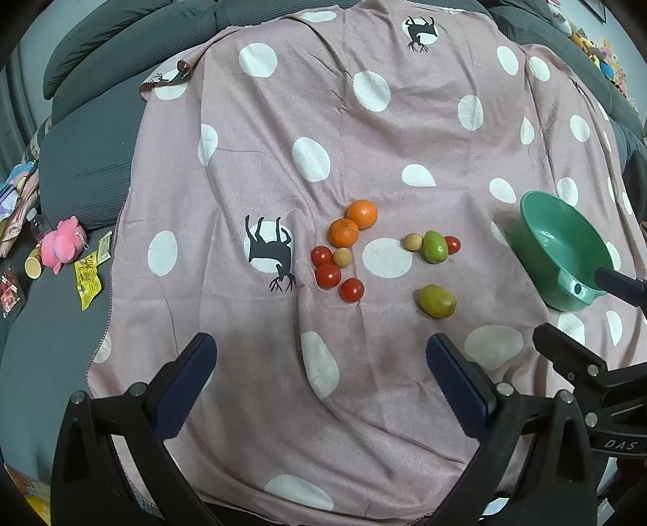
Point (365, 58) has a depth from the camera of 11.8 inches.
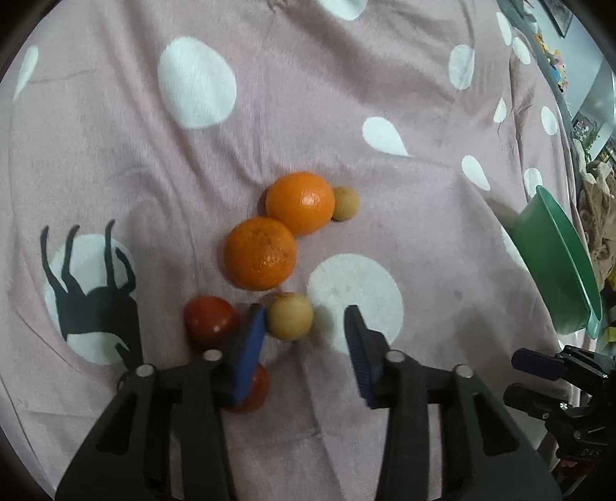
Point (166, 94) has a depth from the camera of 4.0 inches.
